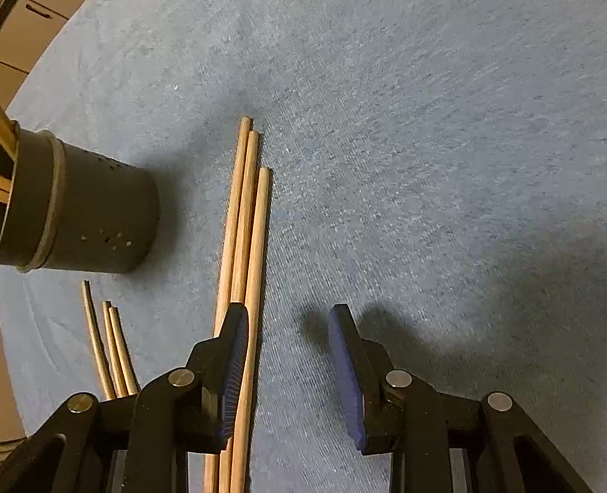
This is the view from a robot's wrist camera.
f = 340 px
depth from camera for the spot at pixel column 491, row 402
Use cm.
6.9 cm, roughly.
What's the distance to the spot at pixel column 264, row 344 from the camera position (cm)?
Depth: 16.4 cm.
Does the camera see the spot at pixel column 394, row 152 from a shorter distance than the spot at pixel column 116, row 119?
Yep.
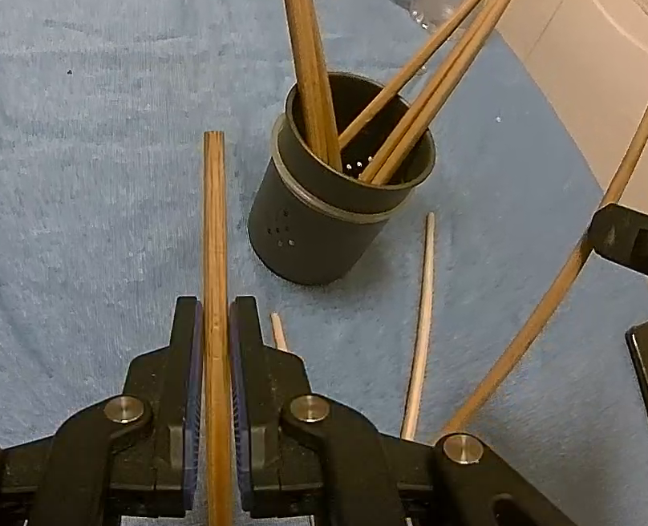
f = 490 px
depth from camera for the spot at pixel column 536, row 417
Use cm.
31.1 cm, roughly.
What's the distance to the spot at pixel column 353, row 476 from the camera position (cm)?
Depth: 7.1 cm.
Does the camera see the spot at pixel column 371, row 301 from a shorter distance than the spot at pixel column 307, row 195?
Nope.
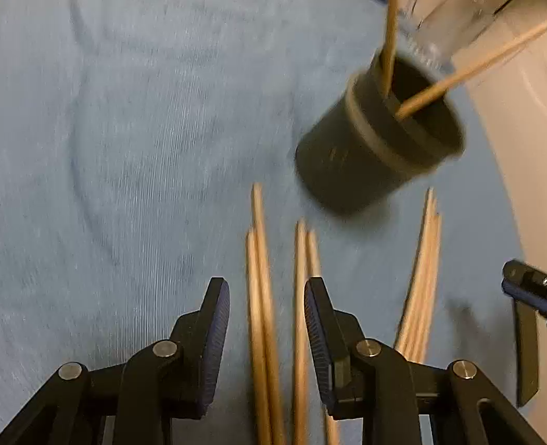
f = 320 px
depth from camera for the spot at pixel column 232, row 63
Use cm.
24.7 cm, roughly.
What's the distance to the spot at pixel column 332, row 321 from the camera position (cm)?
Depth: 9.3 cm.
Does the camera see the spot at pixel column 450, row 292 from a shorter distance than the spot at pixel column 488, row 118?
Yep.
